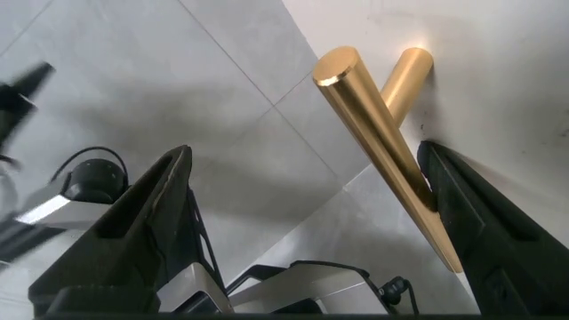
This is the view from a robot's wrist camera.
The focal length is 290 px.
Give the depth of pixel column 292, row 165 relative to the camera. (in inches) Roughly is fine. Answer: I'd say 31 inches.
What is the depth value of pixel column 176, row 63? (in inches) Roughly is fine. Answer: The depth is 22 inches.
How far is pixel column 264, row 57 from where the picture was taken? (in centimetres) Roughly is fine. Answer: Pixel column 264, row 57 sits about 59 centimetres away.
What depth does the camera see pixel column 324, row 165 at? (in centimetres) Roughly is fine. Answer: 81 centimetres or so.
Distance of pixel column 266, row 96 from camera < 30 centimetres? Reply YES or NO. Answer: NO
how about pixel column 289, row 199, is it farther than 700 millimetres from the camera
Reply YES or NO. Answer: YES
